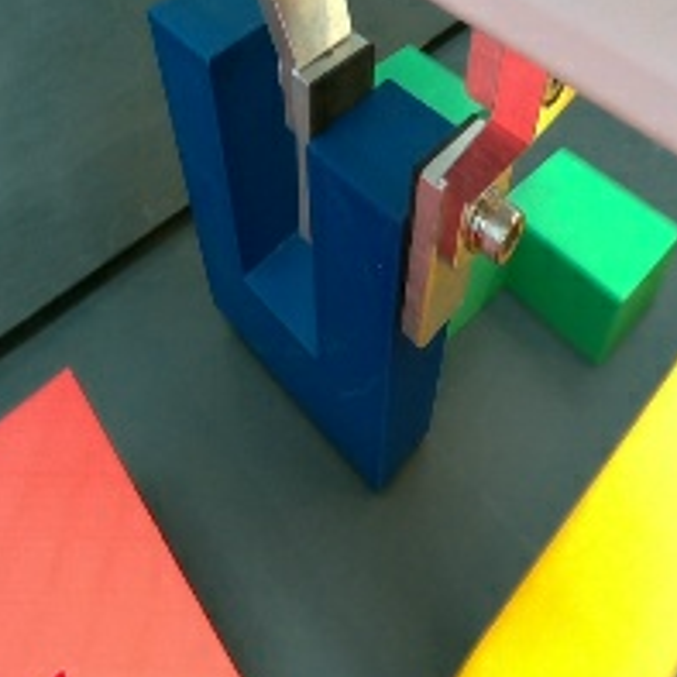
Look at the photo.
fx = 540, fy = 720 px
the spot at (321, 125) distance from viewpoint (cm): 14
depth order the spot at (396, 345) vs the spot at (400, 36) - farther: spot at (400, 36)
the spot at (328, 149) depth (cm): 14
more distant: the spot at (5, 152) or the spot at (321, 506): spot at (5, 152)
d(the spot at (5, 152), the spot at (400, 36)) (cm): 22
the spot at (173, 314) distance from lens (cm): 25
